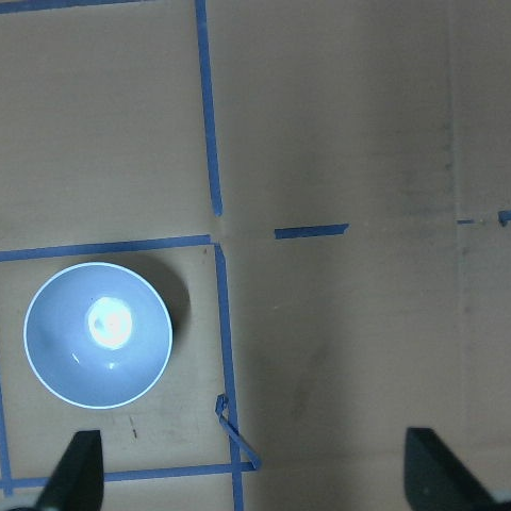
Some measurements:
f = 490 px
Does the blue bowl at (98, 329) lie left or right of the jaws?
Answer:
left
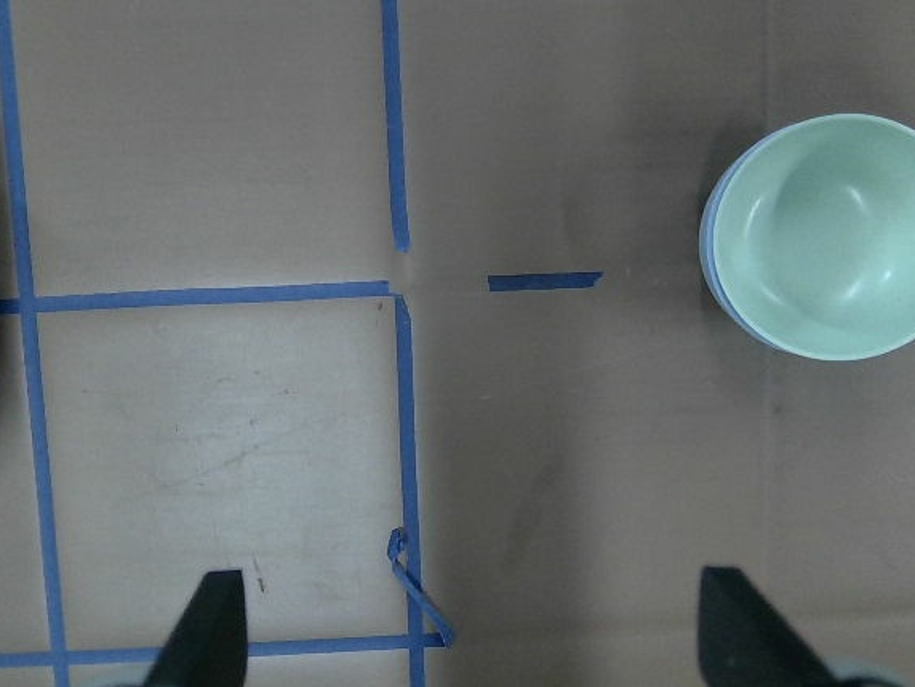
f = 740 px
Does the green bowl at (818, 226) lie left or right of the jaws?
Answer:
right
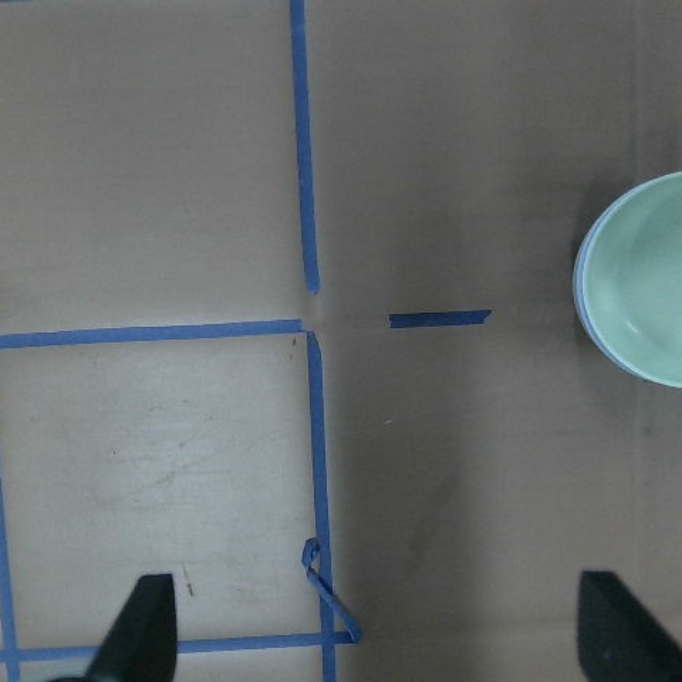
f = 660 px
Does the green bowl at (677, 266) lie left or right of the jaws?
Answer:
right
